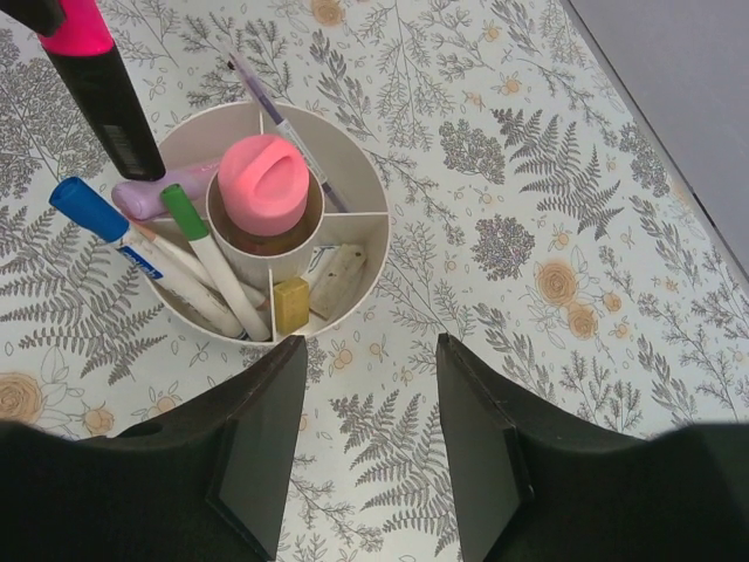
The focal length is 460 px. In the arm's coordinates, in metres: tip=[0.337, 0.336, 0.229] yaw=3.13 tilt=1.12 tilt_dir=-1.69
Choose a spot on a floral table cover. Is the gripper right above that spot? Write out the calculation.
Floral table cover: pixel (550, 245)
Where the gripper would land: (314, 374)
Offset right in the picture ≈ 0.208 m
Offset up in the picture ≈ 0.117 m
Picture right, in the arm's axes = (cos(yaw), sin(yaw)) = (cos(3.13), sin(3.13)) = (-1.000, 0.012)
Picture up, in the arm's axes = (-sin(yaw), cos(yaw)) = (-0.012, -1.000)
Move = offset right × picture right + offset up × picture up = 0.208 × (-1.000, 0.012) + 0.117 × (-0.012, -1.000) = (-0.209, -0.115) m
New position = tip + move = (0.337, 0.336) + (-0.209, -0.115) = (0.128, 0.221) m
Length of the move = √((-0.209)² + (-0.115)²) = 0.239 m
Lined up (within 0.02 m)? 0.239 ≥ 0.02, so no
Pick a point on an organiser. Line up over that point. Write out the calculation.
Organiser: pixel (201, 137)
Where the gripper would land: (314, 374)
Offset right in the picture ≈ -0.082 m
Offset up in the picture ≈ 0.138 m
Picture right, in the arm's axes = (cos(yaw), sin(yaw)) = (cos(3.13), sin(3.13)) = (-1.000, 0.012)
Picture up, in the arm's axes = (-sin(yaw), cos(yaw)) = (-0.012, -1.000)
Move = offset right × picture right + offset up × picture up = -0.082 × (-1.000, 0.012) + 0.138 × (-0.012, -1.000) = (0.080, -0.139) m
New position = tip + move = (0.337, 0.336) + (0.080, -0.139) = (0.417, 0.197) m
Length of the move = √(0.080² + (-0.139)²) = 0.160 m
Lined up already (within 0.02 m)? 0.160 ≥ 0.02, so no
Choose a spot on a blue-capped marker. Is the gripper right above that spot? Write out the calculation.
Blue-capped marker: pixel (74, 198)
Where the gripper would land: (314, 374)
Offset right in the picture ≈ -0.120 m
Offset up in the picture ≈ 0.068 m
Picture right, in the arm's axes = (cos(yaw), sin(yaw)) = (cos(3.13), sin(3.13)) = (-1.000, 0.012)
Picture up, in the arm's axes = (-sin(yaw), cos(yaw)) = (-0.012, -1.000)
Move = offset right × picture right + offset up × picture up = -0.120 × (-1.000, 0.012) + 0.068 × (-0.012, -1.000) = (0.119, -0.069) m
New position = tip + move = (0.337, 0.336) + (0.119, -0.069) = (0.456, 0.267) m
Length of the move = √(0.119² + (-0.069)²) = 0.138 m
Lined up (within 0.02 m)? 0.138 ≥ 0.02, so no
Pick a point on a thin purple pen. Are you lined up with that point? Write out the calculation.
Thin purple pen: pixel (248, 79)
Where the gripper would land: (314, 374)
Offset right in the picture ≈ -0.055 m
Offset up in the picture ≈ 0.167 m
Picture right, in the arm's axes = (cos(yaw), sin(yaw)) = (cos(3.13), sin(3.13)) = (-1.000, 0.012)
Picture up, in the arm's axes = (-sin(yaw), cos(yaw)) = (-0.012, -1.000)
Move = offset right × picture right + offset up × picture up = -0.055 × (-1.000, 0.012) + 0.167 × (-0.012, -1.000) = (0.053, -0.168) m
New position = tip + move = (0.337, 0.336) + (0.053, -0.168) = (0.390, 0.168) m
Length of the move = √(0.053² + (-0.168)²) = 0.176 m
Lined up (within 0.02 m)? 0.176 ≥ 0.02, so no
